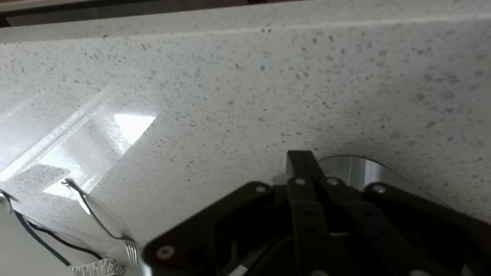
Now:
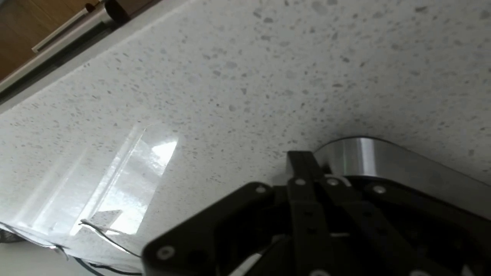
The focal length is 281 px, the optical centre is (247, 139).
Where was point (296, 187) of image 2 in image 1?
on the gripper
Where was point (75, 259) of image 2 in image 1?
[15, 214]
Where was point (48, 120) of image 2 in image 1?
[144, 68]
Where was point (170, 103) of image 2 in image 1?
[327, 105]
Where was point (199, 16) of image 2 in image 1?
[470, 36]
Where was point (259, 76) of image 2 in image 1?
[465, 118]
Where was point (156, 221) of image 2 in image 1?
[167, 208]
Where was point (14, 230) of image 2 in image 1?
out of view
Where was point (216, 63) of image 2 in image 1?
[431, 88]
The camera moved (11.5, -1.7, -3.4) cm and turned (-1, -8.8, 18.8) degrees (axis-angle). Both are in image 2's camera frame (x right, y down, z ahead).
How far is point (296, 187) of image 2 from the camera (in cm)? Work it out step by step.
In image 1: it moves with the camera, so can't triangulate
Estimated depth ≈ 12.3 cm
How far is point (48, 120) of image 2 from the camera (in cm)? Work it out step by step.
In image 1: (144, 68)
Lens distortion: small
With the camera's turn undone = (144, 68) rotated by (1, 8.8, -18.8) degrees = (173, 95)
Shift in x = 173 - 48 = 125 px
Pixels from centre = 173 - 247 = -74 px
Depth = (focal length * move right - pixels from centre * move ahead) / shift = (281 * 11.5 - (-74) * (-3.4)) / 125 = (3231.5 - 251.6) / 125 = 2979.9 / 125 = 23.8 cm
